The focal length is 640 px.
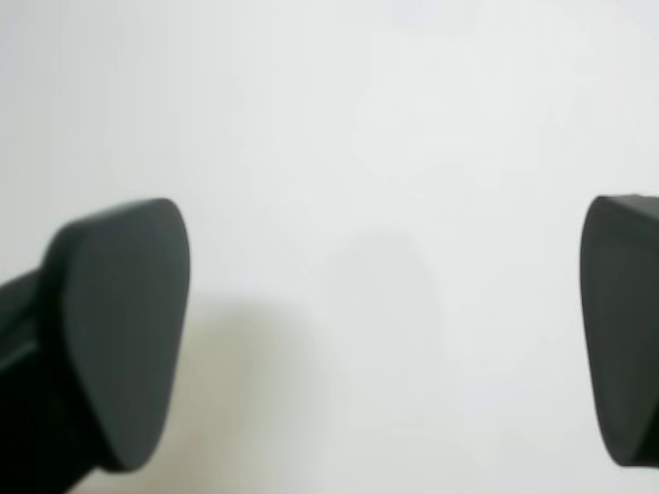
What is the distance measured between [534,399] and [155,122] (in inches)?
6.01

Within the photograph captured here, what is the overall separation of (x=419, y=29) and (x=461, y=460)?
0.443ft

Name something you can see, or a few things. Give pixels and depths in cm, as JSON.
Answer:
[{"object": "bare white desk", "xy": [390, 85], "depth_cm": 20.4}]

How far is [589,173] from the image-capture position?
0.183 m

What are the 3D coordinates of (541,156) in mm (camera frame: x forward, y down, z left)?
(188, -27, -64)

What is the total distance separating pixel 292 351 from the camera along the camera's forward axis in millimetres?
190

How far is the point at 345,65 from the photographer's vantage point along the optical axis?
0.210 meters

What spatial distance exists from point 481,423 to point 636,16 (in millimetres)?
135

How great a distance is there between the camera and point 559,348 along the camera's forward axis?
6.74 inches

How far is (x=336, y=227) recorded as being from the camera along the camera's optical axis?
7.69 inches

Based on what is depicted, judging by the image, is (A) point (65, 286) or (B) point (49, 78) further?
(B) point (49, 78)

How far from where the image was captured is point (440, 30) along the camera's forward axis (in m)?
0.206

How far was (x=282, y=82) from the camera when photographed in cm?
21.5

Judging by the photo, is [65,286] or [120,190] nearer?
[65,286]

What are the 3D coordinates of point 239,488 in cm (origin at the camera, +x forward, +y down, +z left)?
(18.4, 7.0, 2.5)

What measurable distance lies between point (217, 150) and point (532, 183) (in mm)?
101

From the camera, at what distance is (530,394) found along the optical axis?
17.0 cm

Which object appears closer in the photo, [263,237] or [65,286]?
[65,286]
